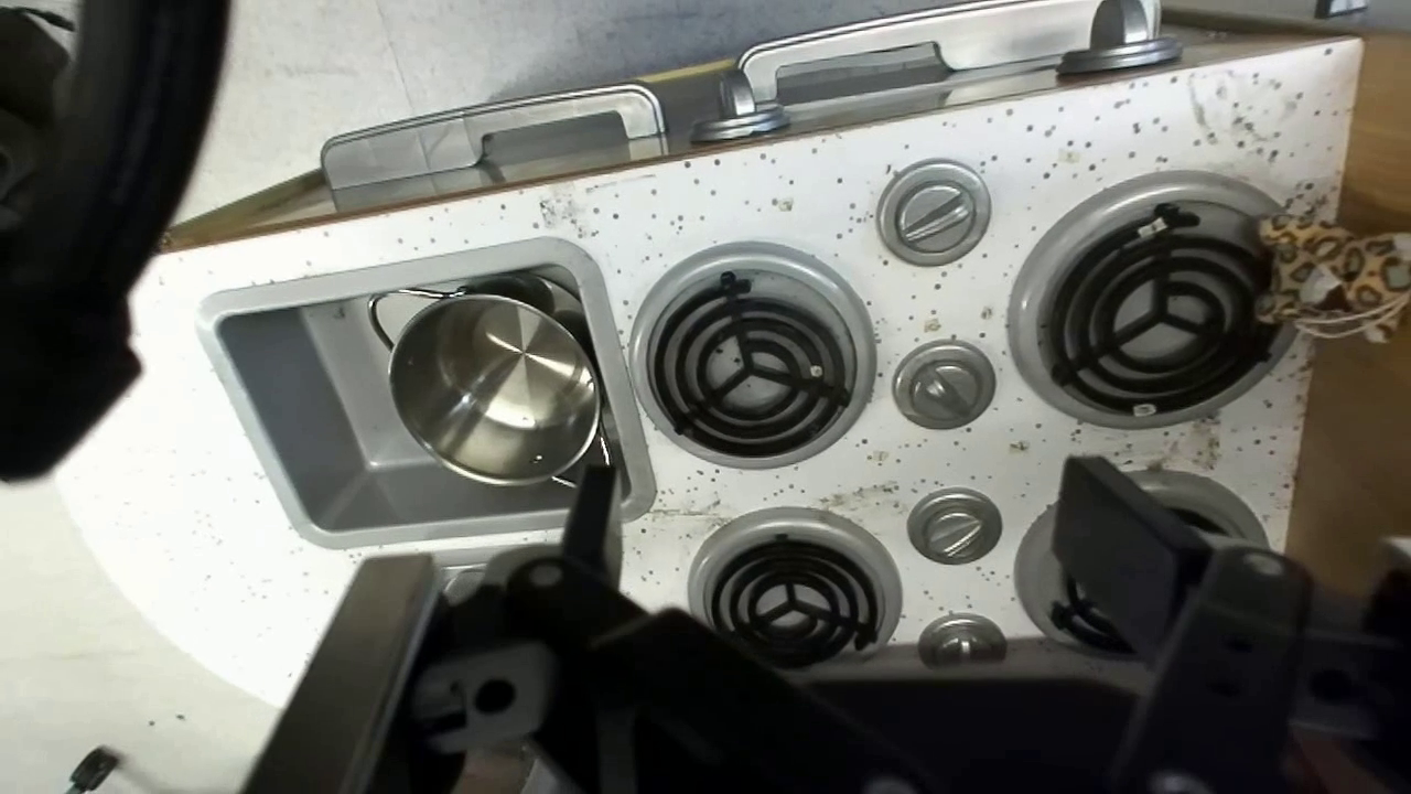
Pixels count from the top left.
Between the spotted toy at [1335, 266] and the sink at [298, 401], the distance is 557 millimeters.
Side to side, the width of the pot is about 129 millimeters.
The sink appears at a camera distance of 524 millimeters.
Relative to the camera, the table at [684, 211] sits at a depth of 397 millimeters.
